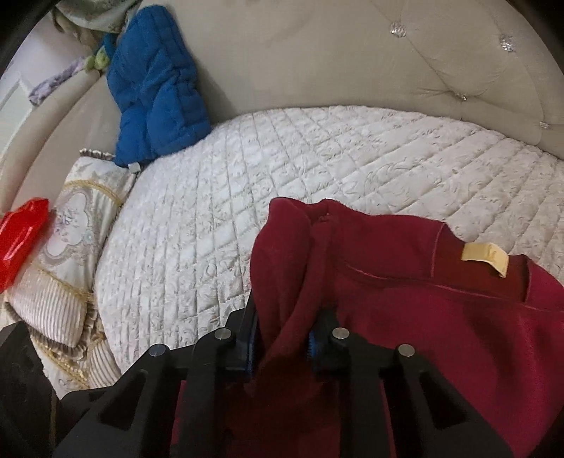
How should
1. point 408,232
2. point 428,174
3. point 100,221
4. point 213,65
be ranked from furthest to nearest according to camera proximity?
point 100,221, point 213,65, point 428,174, point 408,232

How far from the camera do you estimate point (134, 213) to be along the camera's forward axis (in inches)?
16.87

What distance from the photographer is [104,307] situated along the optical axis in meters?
0.315

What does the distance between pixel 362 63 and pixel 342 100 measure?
8.1 cm

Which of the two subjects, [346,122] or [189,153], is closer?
[346,122]

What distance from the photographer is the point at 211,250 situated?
0.252 m

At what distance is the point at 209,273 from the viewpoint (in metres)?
0.234

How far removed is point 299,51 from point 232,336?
15.26 inches

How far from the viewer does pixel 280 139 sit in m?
0.310

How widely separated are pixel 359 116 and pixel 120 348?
51.5 centimetres

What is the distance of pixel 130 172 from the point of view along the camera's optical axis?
1.784 ft

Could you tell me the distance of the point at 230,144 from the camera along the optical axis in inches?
14.38

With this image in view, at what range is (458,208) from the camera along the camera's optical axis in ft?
0.493

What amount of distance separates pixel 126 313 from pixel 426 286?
394mm

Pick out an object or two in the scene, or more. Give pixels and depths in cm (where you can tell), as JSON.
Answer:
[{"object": "tan label", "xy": [485, 255]}, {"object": "bed", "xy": [317, 169], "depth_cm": 24.3}, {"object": "beige tufted headboard", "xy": [353, 53]}, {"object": "red plastic bag", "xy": [21, 236]}, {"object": "dark red garment", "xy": [441, 317]}, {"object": "blue padded jacket", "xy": [155, 88], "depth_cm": 37.0}]

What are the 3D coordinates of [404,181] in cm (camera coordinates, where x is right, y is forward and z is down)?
(12.3, 18.9, -5.6)

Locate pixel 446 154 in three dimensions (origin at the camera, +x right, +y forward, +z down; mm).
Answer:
(184, 180, -92)
